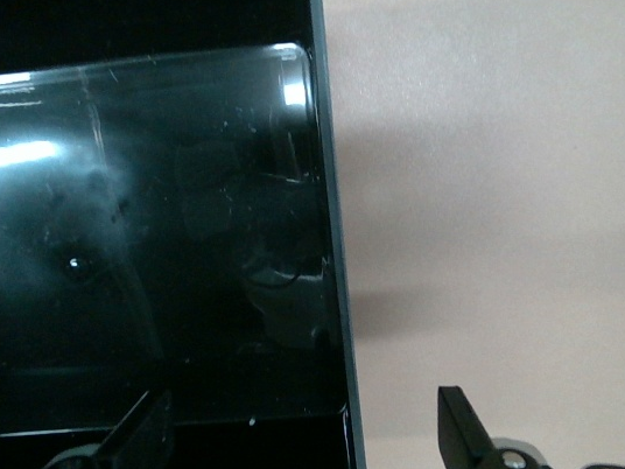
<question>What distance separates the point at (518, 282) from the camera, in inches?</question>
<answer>Around 10.2 in.</answer>
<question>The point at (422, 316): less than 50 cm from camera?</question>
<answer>Yes.</answer>
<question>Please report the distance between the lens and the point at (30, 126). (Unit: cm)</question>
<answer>Around 25.9 cm.</answer>
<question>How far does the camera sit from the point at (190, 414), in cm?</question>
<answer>Around 29.5 cm.</answer>
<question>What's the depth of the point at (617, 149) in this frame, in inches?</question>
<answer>Around 9.3 in.</answer>
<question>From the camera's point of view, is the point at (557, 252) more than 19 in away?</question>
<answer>No.</answer>
